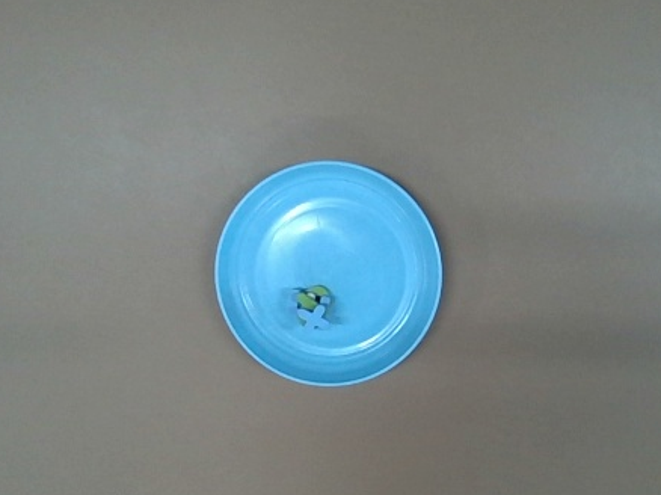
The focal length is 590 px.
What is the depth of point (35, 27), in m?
0.509
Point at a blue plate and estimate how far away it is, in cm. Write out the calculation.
Pixel: (367, 233)
Edge pixels: (215, 273), (442, 273)
Apparent size = 442 - 215 = 227 px
Real size ≈ 20.1 cm
Depth = focal length · real size / apparent size = 590 · 20.1 / 227 = 52.2 cm
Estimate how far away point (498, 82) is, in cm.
50.3
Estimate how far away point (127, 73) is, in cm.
51.3
